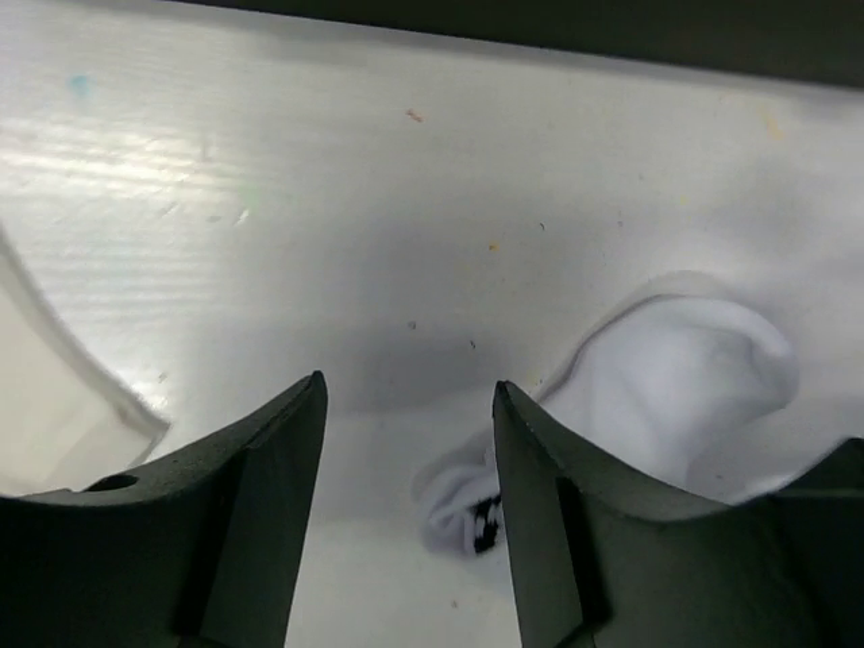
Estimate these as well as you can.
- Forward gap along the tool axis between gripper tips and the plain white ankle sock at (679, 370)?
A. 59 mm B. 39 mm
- A.
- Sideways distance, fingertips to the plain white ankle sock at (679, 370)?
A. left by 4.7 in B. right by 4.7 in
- B.
